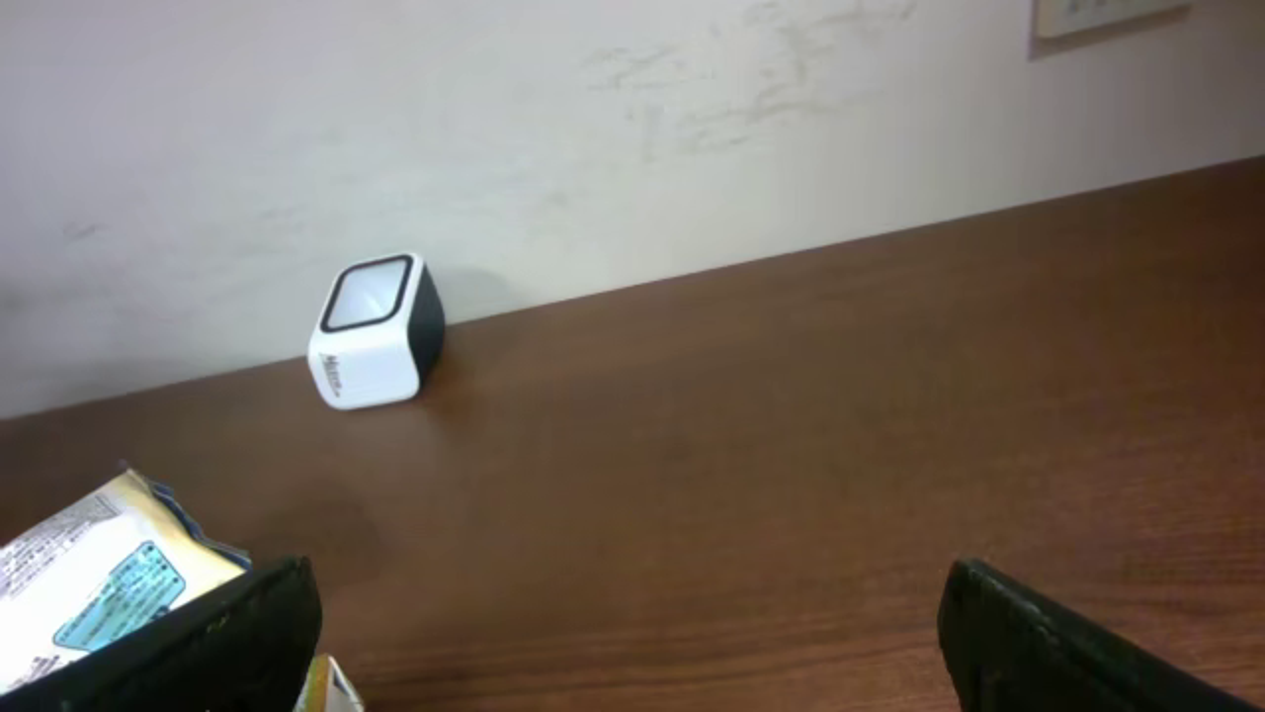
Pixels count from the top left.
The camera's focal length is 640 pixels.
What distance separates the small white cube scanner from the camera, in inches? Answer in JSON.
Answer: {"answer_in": 20.1}
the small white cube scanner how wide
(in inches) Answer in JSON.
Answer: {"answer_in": 4.6}
